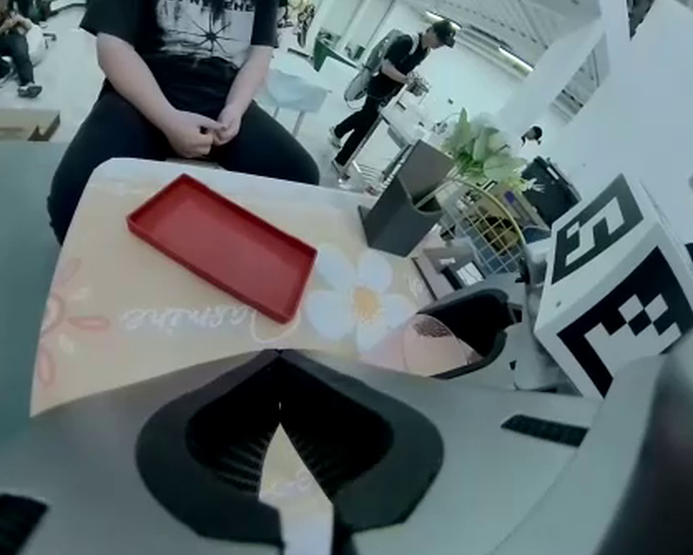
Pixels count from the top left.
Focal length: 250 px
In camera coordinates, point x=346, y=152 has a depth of 215.3 cm.
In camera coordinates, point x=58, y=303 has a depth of 12.4 cm.
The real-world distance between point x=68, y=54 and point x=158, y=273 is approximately 365.1 cm.
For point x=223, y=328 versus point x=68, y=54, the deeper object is point x=68, y=54.
